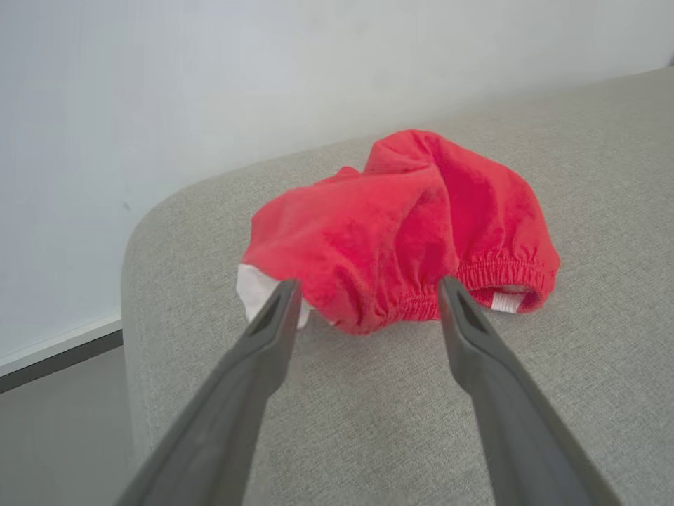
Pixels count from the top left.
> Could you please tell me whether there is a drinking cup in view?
No, there is no drinking cup in view.
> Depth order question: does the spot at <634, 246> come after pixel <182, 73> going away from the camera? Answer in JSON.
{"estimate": false}
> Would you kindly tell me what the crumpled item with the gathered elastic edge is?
A red piece of clothing
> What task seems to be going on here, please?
The gripper seems to be reaching to pick up a piece of fabric from a grey surface.
